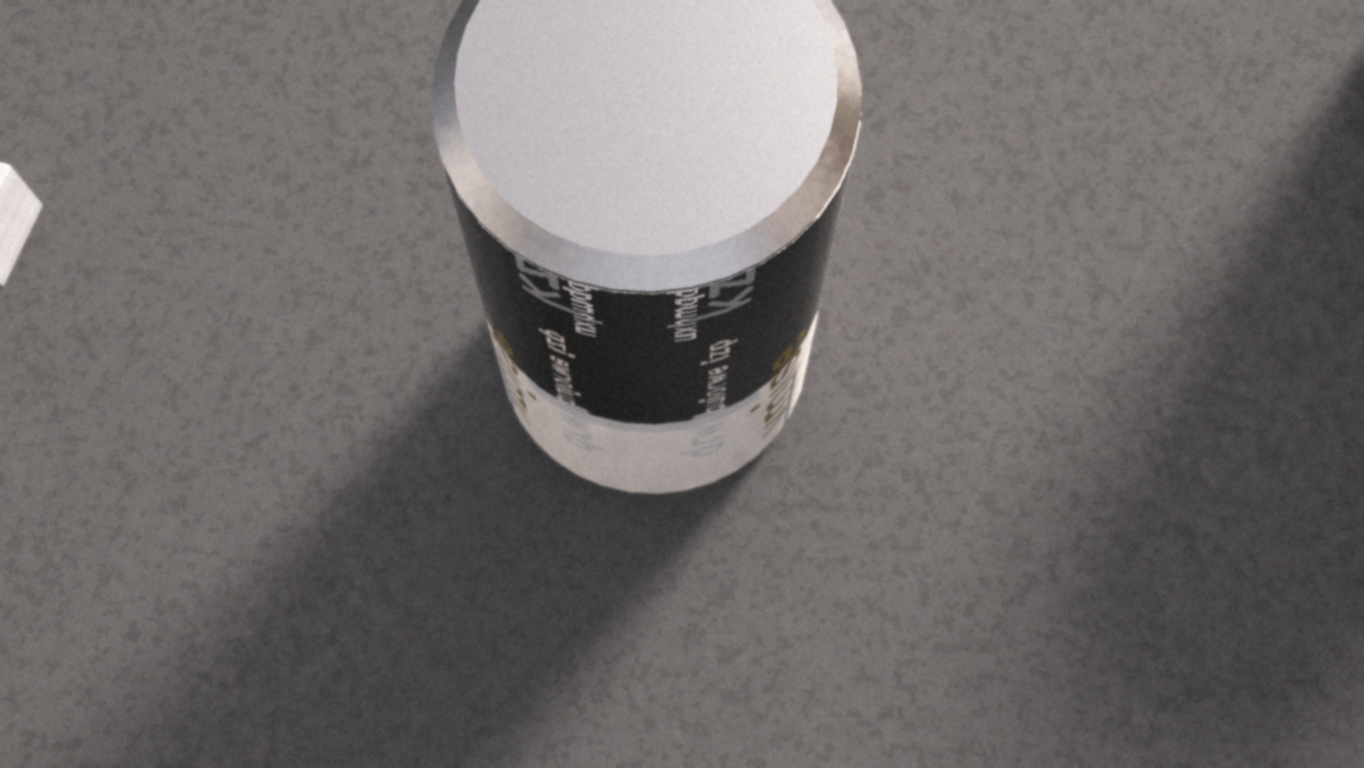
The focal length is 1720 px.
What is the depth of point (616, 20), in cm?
26.4
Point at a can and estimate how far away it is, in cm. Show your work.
Location: (649, 216)
Edges: (467, 247), (832, 247)
Apparent span = 832 - 467 = 365 px
Real span ~ 5.9 cm
Depth = focal length * real span / apparent span = 1720 * 5.9 / 365 = 27.8 cm
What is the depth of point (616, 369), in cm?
28.8
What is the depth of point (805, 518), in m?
0.364
